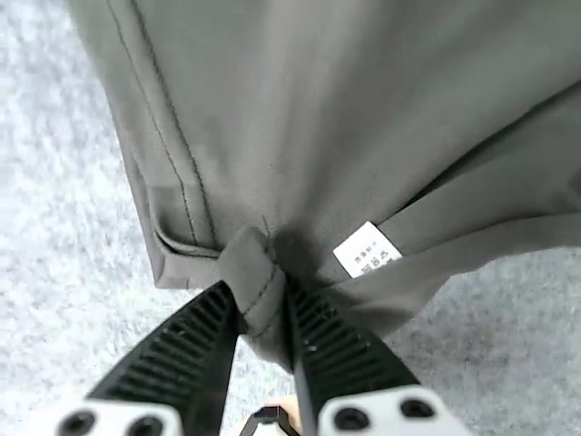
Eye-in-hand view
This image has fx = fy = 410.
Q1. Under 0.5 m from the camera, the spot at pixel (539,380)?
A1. yep

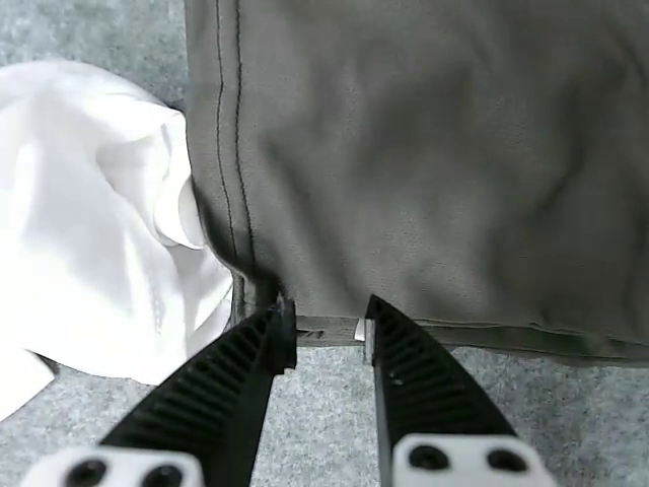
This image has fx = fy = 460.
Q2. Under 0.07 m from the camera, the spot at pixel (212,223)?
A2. nope

